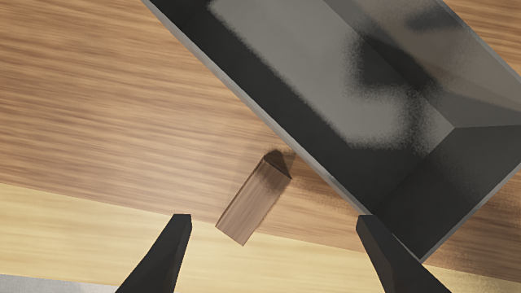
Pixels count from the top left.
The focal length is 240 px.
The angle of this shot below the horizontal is 87 degrees.
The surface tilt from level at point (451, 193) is 90 degrees.
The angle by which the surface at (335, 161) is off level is 0 degrees.
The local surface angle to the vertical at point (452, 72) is 0 degrees.
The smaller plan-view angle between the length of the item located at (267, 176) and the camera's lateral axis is 55 degrees.
